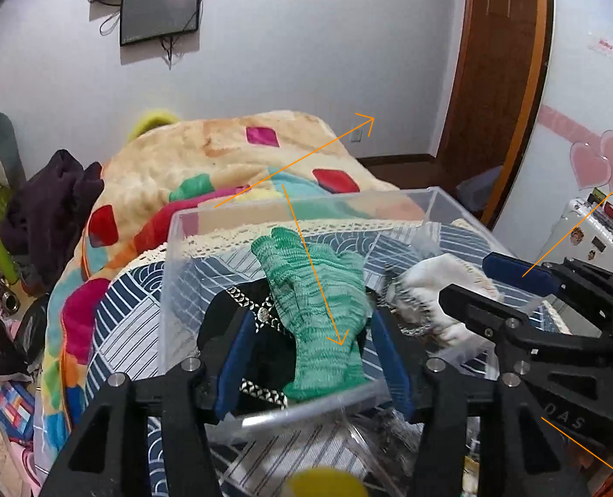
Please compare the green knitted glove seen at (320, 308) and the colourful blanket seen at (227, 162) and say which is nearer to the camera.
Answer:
The green knitted glove.
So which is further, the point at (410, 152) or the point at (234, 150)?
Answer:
The point at (410, 152).
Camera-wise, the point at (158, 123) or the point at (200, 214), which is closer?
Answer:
The point at (200, 214).
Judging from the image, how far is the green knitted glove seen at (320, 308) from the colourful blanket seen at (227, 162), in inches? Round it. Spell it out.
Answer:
Nineteen inches.
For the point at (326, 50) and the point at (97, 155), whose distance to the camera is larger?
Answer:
The point at (326, 50).
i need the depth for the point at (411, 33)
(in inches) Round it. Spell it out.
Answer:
Fifty-one inches.
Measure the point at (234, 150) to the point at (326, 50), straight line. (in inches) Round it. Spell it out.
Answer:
Forty-six inches.
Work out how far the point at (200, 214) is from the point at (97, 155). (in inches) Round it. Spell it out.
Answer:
Fifty-six inches.
